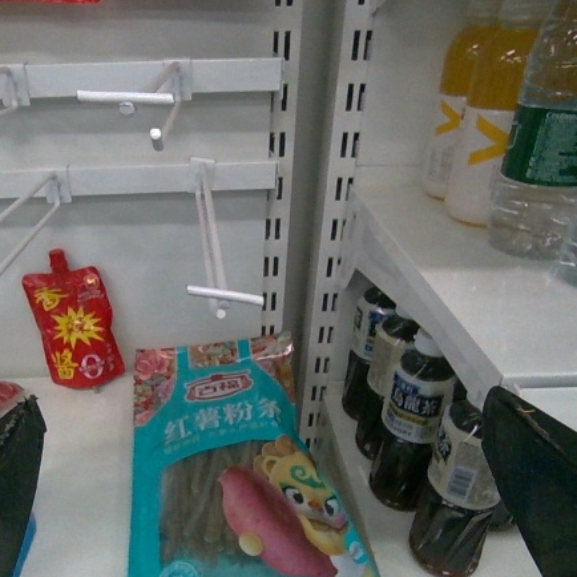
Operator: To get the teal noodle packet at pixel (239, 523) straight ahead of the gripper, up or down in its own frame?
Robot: Down
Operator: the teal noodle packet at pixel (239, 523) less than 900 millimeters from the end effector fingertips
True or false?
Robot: True
